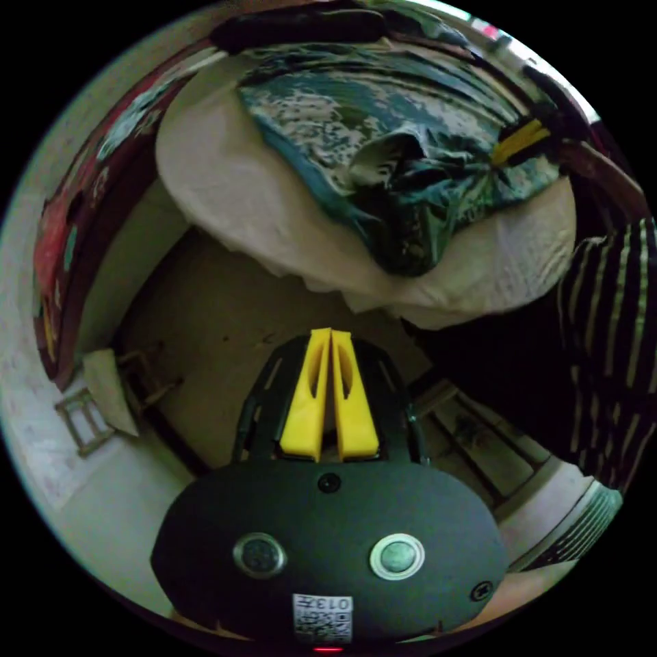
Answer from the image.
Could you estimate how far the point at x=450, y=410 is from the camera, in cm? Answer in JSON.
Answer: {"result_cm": 69}
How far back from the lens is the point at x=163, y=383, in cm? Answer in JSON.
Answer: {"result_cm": 102}
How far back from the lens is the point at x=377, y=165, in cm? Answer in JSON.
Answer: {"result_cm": 17}
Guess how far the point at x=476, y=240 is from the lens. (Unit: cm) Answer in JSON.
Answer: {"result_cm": 19}
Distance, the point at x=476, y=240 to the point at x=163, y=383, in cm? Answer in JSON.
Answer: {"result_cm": 167}
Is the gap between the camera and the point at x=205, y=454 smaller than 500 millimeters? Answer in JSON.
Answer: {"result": false}
